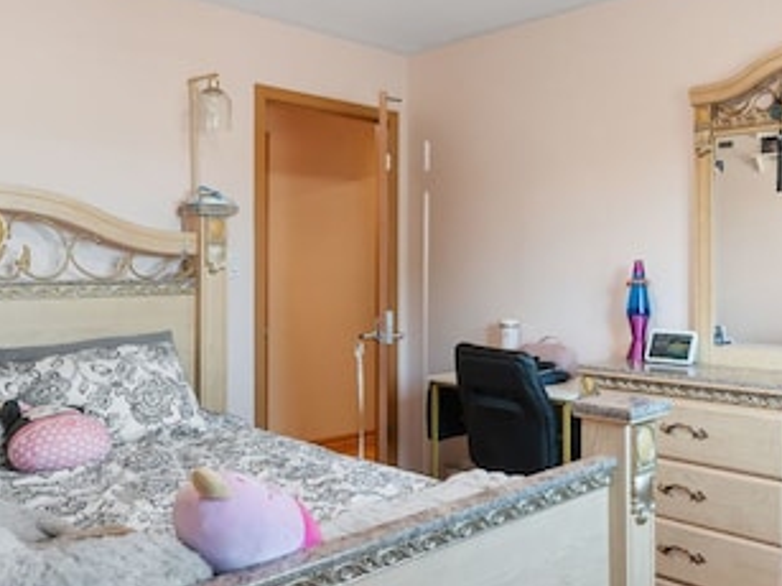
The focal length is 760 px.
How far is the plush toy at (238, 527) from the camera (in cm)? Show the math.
Opposite edges: (172, 520), (316, 520)
Actual size ≈ 21.1 cm
Size in the image = 316 - 172 = 144 px
Distance = focal length × actual size / size in the image = 760 × 21.1 / 144 = 111.4 cm
